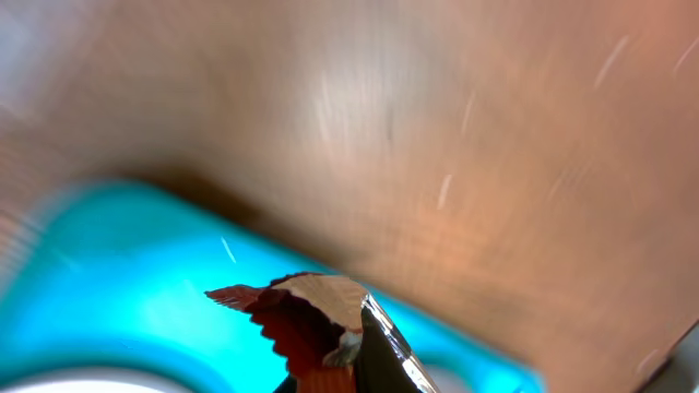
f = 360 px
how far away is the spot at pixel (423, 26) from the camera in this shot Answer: 20.3 cm
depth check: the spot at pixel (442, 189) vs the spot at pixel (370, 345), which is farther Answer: the spot at pixel (442, 189)
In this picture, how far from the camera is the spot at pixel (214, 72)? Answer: 18.5 cm
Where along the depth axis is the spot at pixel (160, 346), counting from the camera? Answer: 22.8 cm
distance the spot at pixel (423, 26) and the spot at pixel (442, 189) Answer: 10.3 cm
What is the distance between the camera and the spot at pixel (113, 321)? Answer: 21.4 cm
